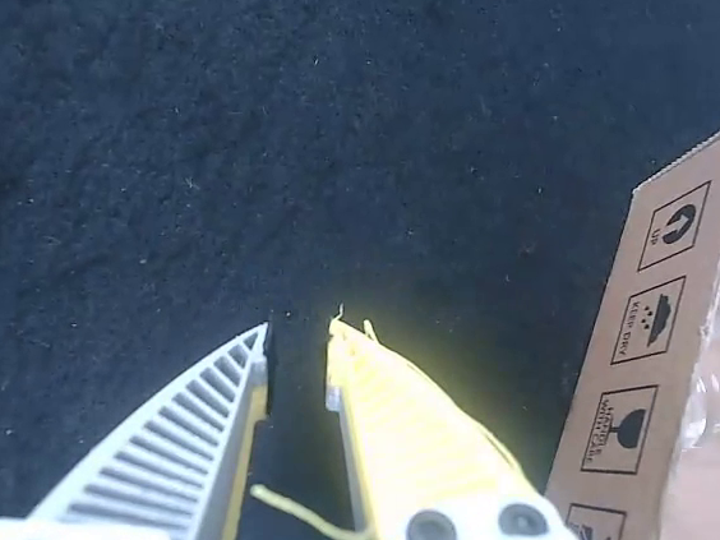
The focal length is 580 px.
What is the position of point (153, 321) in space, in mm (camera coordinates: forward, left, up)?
(154, 55, -14)

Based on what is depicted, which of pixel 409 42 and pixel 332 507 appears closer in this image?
pixel 332 507

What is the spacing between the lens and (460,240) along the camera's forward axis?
0.18 meters

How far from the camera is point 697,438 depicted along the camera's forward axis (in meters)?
0.18

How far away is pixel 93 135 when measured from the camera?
6.41 inches

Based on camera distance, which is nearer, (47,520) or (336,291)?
(47,520)

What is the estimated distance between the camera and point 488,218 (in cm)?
18.9

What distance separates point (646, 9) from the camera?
235 millimetres

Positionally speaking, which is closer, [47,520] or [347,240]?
[47,520]

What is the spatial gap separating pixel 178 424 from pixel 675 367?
0.11m

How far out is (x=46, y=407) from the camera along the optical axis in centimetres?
14.2

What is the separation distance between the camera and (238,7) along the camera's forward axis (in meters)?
0.19

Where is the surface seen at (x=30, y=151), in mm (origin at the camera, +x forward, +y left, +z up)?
(157, 91, 33)

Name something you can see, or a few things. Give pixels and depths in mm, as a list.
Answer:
- black table (203, 116): 173 mm

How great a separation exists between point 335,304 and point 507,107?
0.10 meters

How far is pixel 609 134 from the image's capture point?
0.693ft

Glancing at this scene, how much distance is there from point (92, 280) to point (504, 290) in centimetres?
12.0

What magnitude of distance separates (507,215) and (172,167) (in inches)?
4.17
